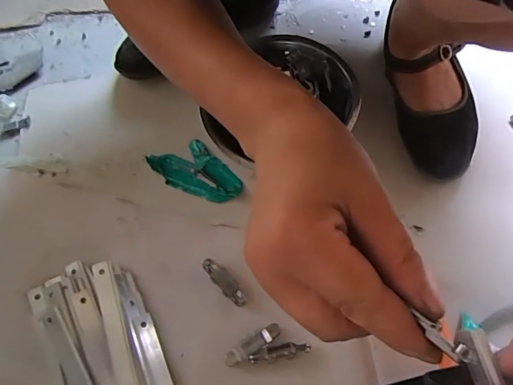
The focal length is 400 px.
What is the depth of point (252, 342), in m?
0.390
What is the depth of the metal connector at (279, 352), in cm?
38.8
